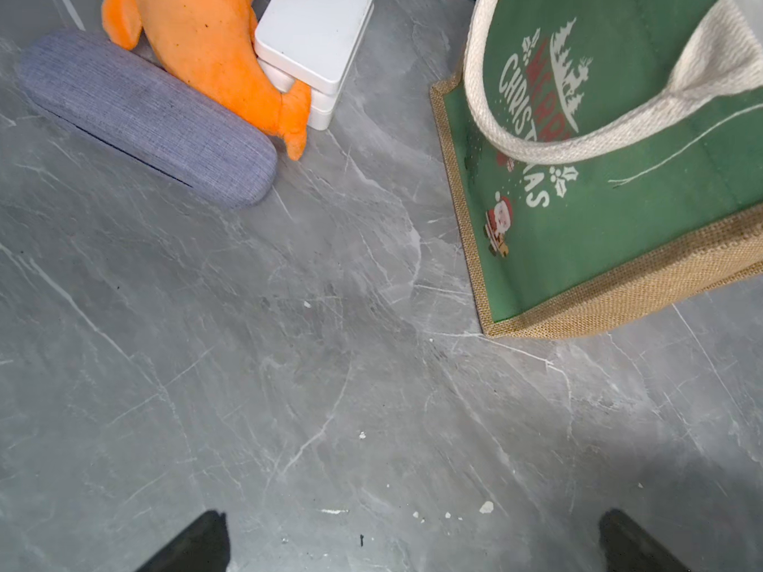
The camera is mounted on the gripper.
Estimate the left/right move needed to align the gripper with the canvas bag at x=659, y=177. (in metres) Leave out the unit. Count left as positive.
-0.124
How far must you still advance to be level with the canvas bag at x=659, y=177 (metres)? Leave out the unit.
0.142
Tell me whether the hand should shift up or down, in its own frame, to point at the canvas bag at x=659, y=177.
up
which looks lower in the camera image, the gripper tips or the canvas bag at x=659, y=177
the gripper tips
